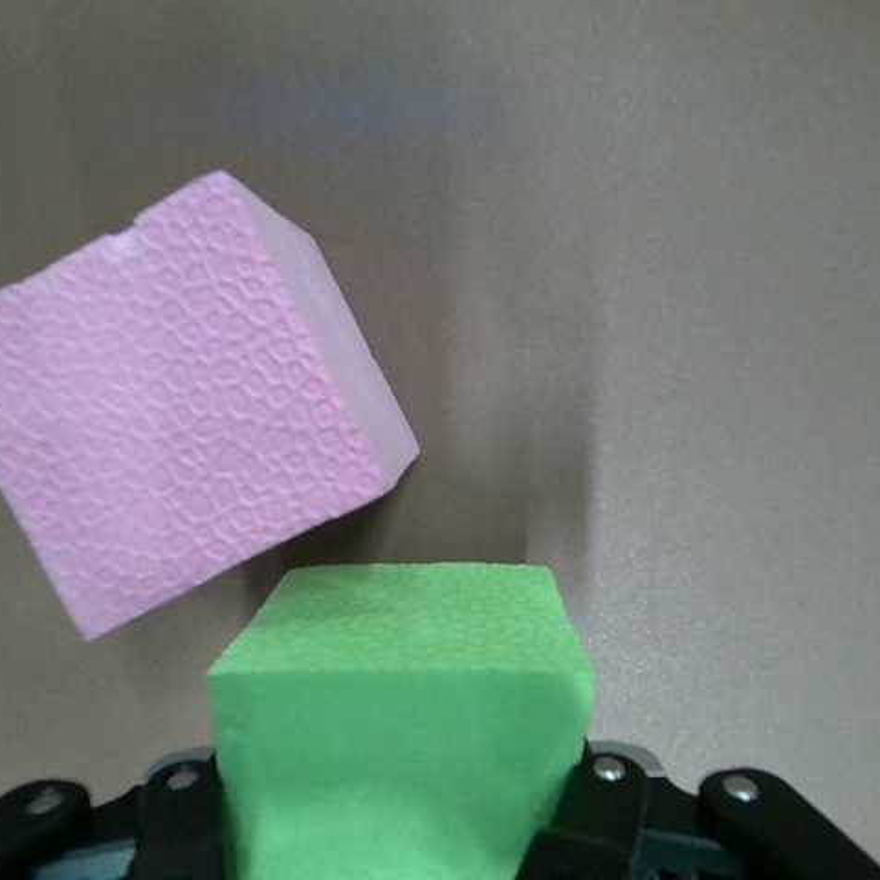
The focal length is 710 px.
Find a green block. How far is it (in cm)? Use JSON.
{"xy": [402, 706], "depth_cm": 10.6}
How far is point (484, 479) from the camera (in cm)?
18.2
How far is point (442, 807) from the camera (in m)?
0.110
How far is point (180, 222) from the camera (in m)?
0.113
